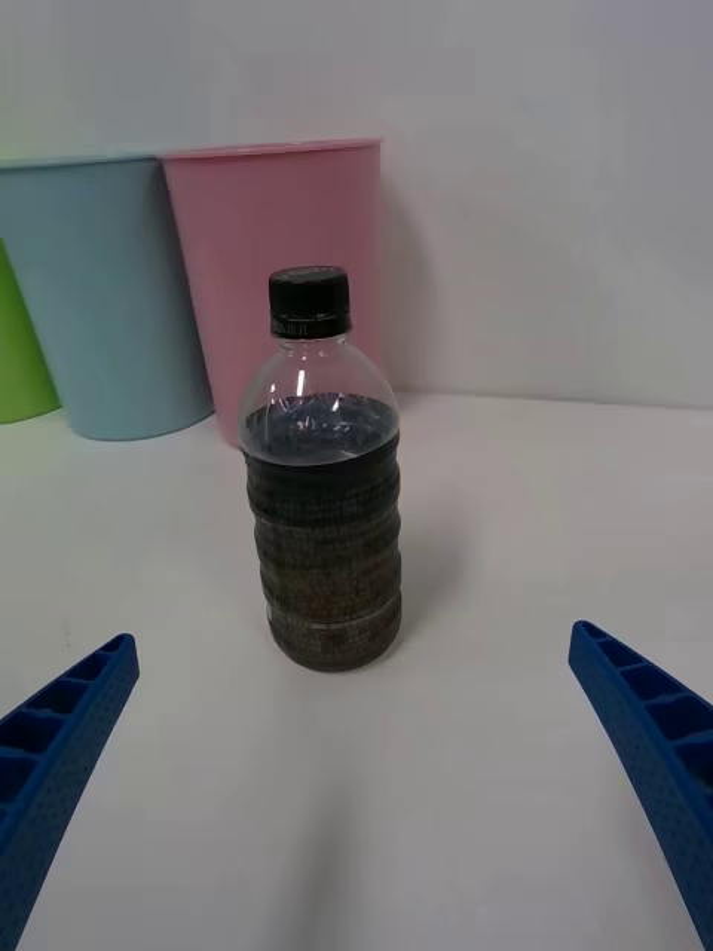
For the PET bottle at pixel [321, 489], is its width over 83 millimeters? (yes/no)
no
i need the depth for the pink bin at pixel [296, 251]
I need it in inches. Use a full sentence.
The depth of the pink bin at pixel [296, 251] is 15.5 inches.
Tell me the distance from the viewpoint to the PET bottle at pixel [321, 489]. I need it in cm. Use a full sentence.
The camera sees the PET bottle at pixel [321, 489] at a depth of 23.0 centimeters.
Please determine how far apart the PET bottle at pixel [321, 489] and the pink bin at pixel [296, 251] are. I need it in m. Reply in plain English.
Straight-line distance, the PET bottle at pixel [321, 489] to the pink bin at pixel [296, 251]: 0.228 meters.
